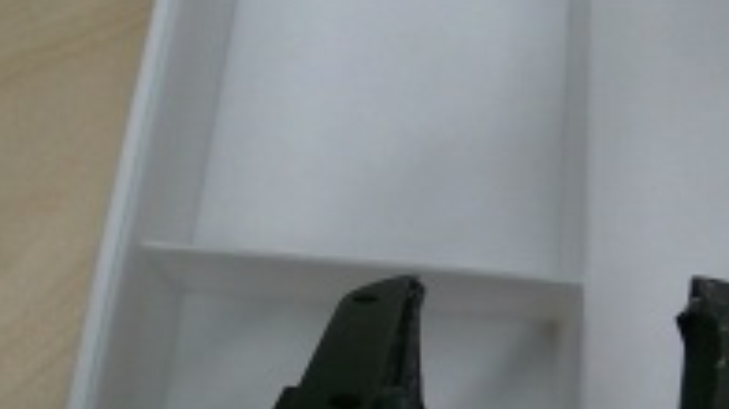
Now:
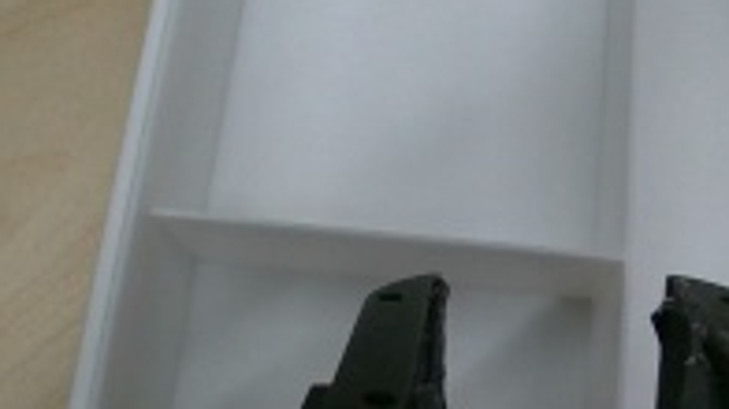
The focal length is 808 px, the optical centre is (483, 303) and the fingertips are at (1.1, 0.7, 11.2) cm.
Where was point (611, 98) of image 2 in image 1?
[570, 133]
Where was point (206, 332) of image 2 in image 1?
[192, 359]
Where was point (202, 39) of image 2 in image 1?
[190, 84]
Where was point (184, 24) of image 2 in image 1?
[173, 70]
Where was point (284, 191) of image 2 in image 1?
[267, 224]
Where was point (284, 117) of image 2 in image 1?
[266, 155]
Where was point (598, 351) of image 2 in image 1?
[563, 374]
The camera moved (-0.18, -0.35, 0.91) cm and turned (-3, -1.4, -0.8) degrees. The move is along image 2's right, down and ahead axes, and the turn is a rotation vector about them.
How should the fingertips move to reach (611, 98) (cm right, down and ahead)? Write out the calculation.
Same point in image 1: (570, 133)
Lens distortion: small
Corrected for the turn = (570, 133) rotated by (3, 1.4, 0.8) degrees = (594, 89)
Shift in x = 594 - 611 = -17 px
Pixels from centre = 594 - 483 = 111 px
Depth = (focal length * move right - pixels from centre * move ahead) / shift = (808 * (-0.18) - 111 * 0.91) / (-17) = (-145.44 - 101.01) / (-17) = -246.45 / (-17) = 14.5 cm
Right of the camera = (x - centre x) * depth / focal length = (611 - 483) * 14.5 / 808 = 2.3 cm
Down from the camera = (y - centre y) * depth / focal length = (98 - 303) * 14.5 / 808 = -3.7 cm
From the fingertips = (right, down, depth) - fingertips = (2.3, -3.7, 14.5) - (1.1, 0.7, 11.2) = (1.2, -4.4, 3.3) cm
Is that point where the fingertips would close? no
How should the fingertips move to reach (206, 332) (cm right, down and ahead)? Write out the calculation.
Same point in image 1: (192, 359)
Lens distortion: small
Corrected for the turn = (192, 359) rotated by (3, 1.4, 0.8) degrees = (214, 312)
Shift in y = 312 - 332 = -20 px
Pixels from centre = 312 - 303 = 9 px
Depth = (focal length * move down - pixels from centre * move ahead) / shift = (808 * (-0.35) - 9 * 0.91) / (-20) = (-282.8 - 8.19) / (-20) = -290.99 / (-20) = 14.5 cm
Right of the camera = (x - centre x) * depth / focal length = (206 - 483) * 14.5 / 808 = -5.0 cm
Down from the camera = (y - centre y) * depth / focal length = (332 - 303) * 14.5 / 808 = 0.5 cm
From the fingertips = (right, down, depth) - fingertips = (-5.0, 0.5, 14.5) - (1.1, 0.7, 11.2) = (-6.1, -0.2, 3.3) cm
Is that point where the fingertips would close? no
